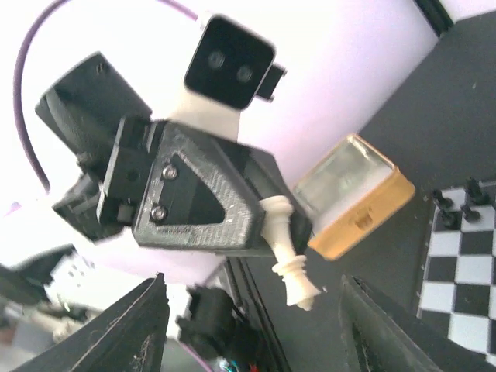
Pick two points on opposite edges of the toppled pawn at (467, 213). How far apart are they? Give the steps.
True span: about 2.3 cm
Opposite edges: (460, 209), (478, 220)
Apparent span = sqrt((478 - 460)^2 + (220 - 209)^2) = 21 px
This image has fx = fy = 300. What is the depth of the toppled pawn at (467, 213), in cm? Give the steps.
Distance = focal length * true span / apparent span = 300 * 2.3 / 21 = 32.9 cm
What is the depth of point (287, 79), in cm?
69.0
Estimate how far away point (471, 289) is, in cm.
30.0
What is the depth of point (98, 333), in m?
0.06
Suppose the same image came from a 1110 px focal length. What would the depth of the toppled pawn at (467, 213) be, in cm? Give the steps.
Distance = focal length * true span / apparent span = 1110 * 2.3 / 21 = 121.6 cm
